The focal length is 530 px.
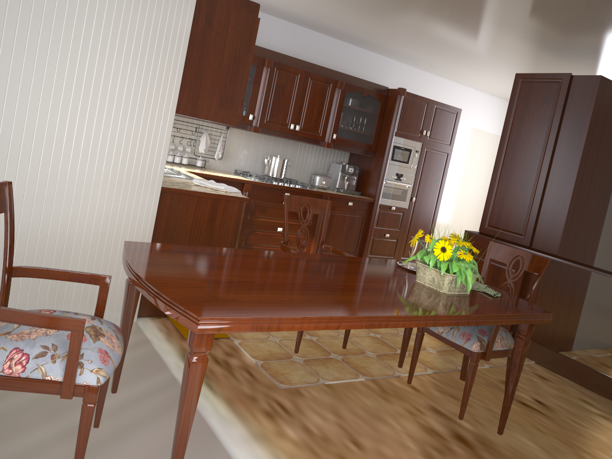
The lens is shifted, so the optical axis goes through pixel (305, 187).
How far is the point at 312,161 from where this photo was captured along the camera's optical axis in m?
5.92

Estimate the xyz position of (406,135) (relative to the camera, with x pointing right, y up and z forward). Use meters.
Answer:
(1.11, 0.57, 5.83)

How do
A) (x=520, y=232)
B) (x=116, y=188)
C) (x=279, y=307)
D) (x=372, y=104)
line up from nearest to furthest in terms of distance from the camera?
1. (x=279, y=307)
2. (x=116, y=188)
3. (x=520, y=232)
4. (x=372, y=104)

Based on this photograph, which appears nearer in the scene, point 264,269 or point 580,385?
point 264,269

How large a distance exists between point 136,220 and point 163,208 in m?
0.24

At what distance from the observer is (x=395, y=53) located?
19.4 ft

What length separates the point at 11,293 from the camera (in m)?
2.34

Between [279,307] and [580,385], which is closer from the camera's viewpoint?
[279,307]

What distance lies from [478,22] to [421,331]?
8.75 ft

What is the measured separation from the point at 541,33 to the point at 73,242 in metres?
3.63

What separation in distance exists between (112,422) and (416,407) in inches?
60.5

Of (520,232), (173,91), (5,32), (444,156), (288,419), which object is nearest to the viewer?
(5,32)

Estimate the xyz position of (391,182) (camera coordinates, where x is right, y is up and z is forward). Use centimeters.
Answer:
(94, 5, 581)

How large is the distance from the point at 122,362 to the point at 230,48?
6.62 feet

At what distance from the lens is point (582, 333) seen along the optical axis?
176 inches

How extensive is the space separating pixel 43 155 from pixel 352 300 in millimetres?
1526

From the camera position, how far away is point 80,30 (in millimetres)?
2364

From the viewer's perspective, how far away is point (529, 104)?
14.4 feet

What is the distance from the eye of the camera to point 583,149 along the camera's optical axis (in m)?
3.99

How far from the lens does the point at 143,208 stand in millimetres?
3000

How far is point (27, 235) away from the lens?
2347 mm

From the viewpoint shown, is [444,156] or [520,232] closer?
[520,232]

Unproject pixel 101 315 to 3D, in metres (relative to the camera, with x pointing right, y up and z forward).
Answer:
(-0.65, -0.41, 1.69)
